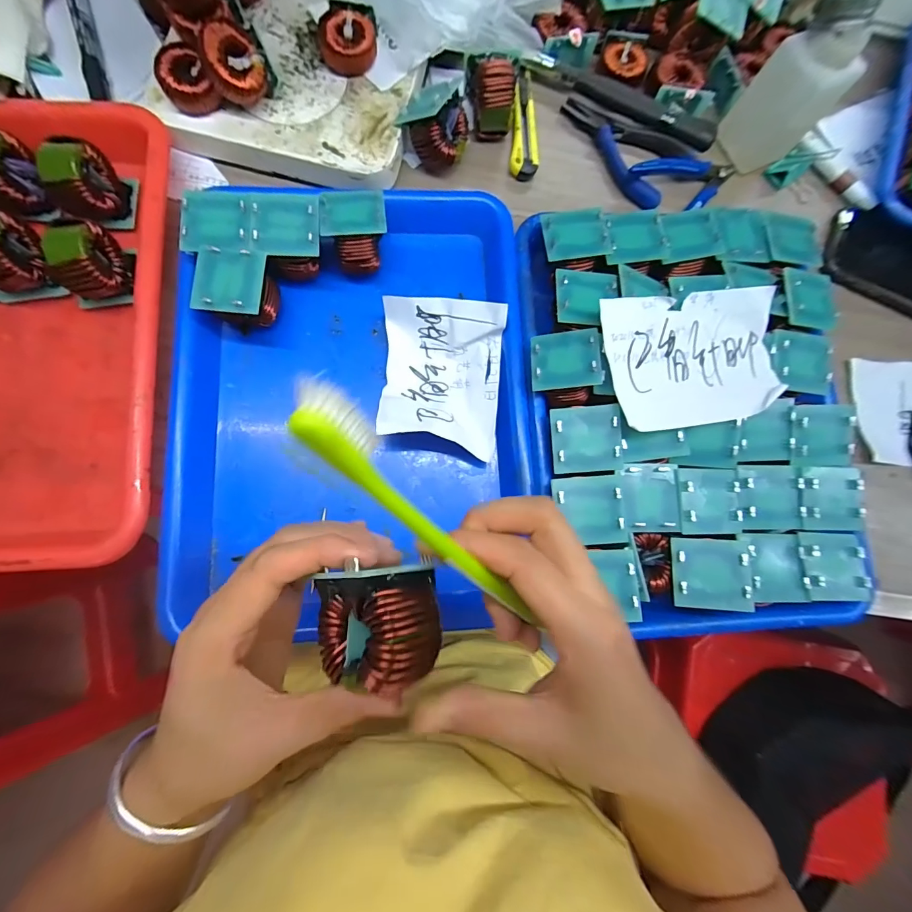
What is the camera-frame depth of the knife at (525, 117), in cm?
36.3
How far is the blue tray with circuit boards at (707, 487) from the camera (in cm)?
30.7
